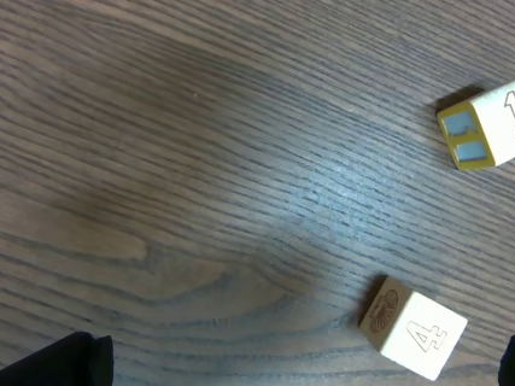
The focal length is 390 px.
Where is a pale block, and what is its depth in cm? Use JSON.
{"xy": [411, 327], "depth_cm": 16.2}
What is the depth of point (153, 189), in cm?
17.3
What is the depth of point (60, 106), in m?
0.165
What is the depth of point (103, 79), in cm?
16.7
